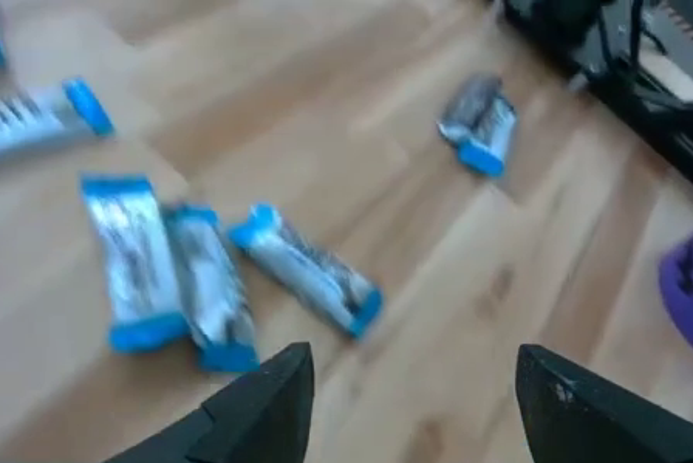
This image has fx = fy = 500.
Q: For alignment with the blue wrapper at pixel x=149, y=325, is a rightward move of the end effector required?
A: No
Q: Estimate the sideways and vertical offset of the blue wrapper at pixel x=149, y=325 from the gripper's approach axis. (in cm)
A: Left: 11.4cm, down: 4.1cm
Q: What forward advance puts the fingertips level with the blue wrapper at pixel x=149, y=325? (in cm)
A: ~11.1cm
